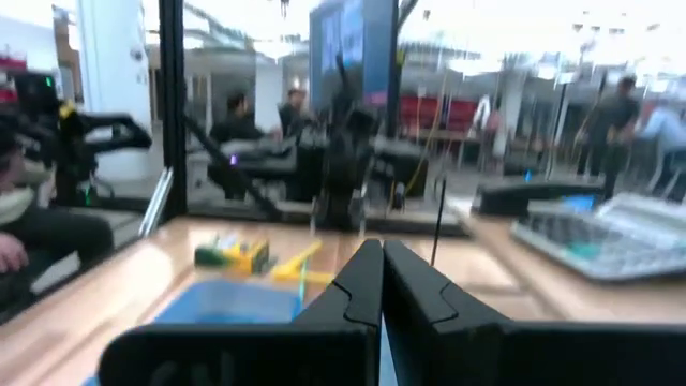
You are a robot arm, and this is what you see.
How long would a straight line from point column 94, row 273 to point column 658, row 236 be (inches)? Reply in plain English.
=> Measured in 3D, the distance from point column 94, row 273 to point column 658, row 236 is 27.0 inches.
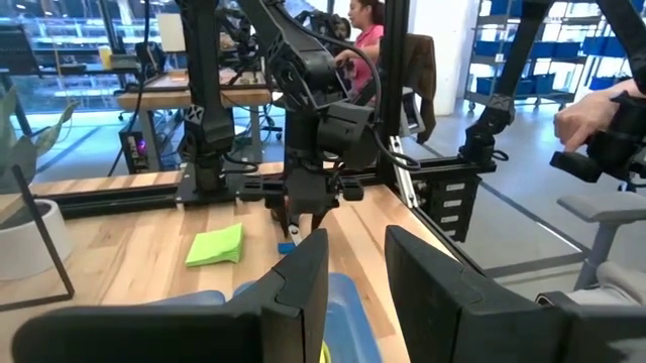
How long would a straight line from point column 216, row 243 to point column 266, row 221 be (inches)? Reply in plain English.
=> Measured in 3D, the distance from point column 216, row 243 to point column 266, row 221 is 4.1 inches.
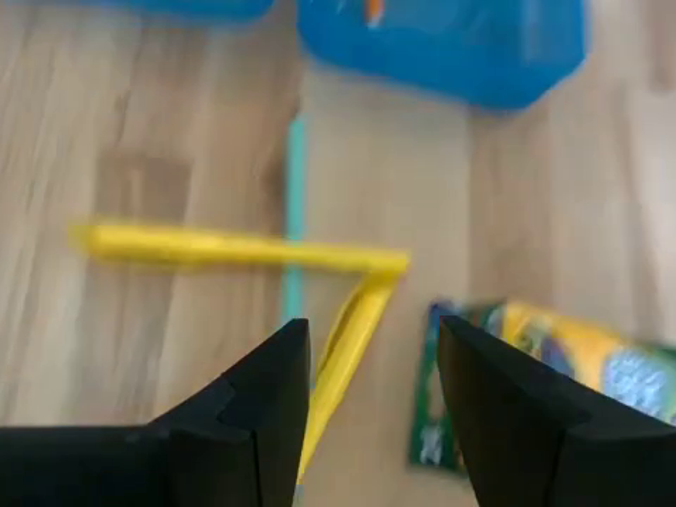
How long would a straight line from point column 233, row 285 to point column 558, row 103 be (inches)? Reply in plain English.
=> Measured in 3D, the distance from point column 233, row 285 to point column 558, row 103 is 8.0 inches.
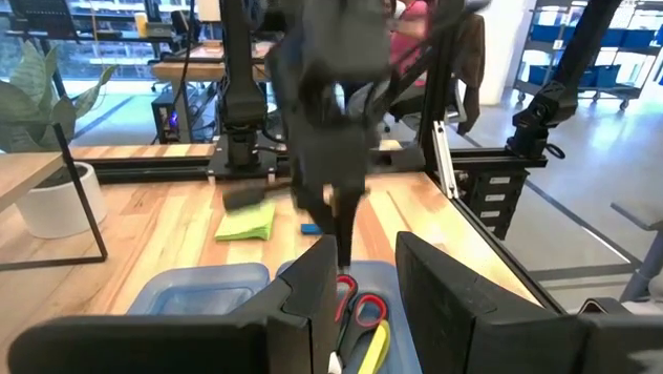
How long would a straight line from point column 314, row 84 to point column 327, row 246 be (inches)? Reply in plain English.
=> Measured in 3D, the distance from point column 314, row 84 to point column 327, row 246 is 7.3 inches.
